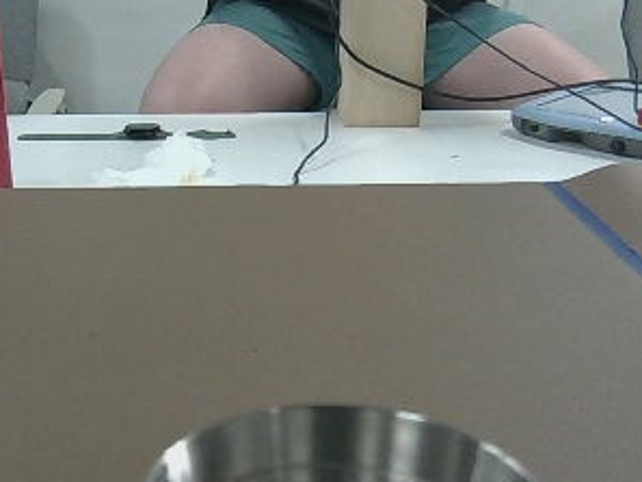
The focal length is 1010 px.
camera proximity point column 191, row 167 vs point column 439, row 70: Point column 191, row 167.
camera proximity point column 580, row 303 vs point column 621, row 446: Point column 621, row 446.
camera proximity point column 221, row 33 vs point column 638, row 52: Point column 221, row 33.
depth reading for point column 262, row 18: 1.5m.
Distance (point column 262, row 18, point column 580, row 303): 1.1m.
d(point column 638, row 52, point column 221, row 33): 1.2m.
